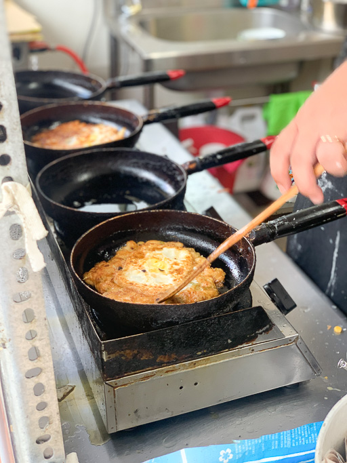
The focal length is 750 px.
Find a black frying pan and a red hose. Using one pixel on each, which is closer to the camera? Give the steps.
Black frying pan: at (121, 183), depth: about 121.0 cm
Red hose: at (59, 49), depth: about 188.2 cm
Depths: 121.0 < 188.2
Closer to the camera: black frying pan
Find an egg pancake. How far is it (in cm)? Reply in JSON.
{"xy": [154, 274], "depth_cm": 96.9}
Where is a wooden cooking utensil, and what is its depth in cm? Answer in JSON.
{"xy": [238, 237], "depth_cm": 88.2}
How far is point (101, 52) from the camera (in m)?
2.333
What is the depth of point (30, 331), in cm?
76.8
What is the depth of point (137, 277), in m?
0.963
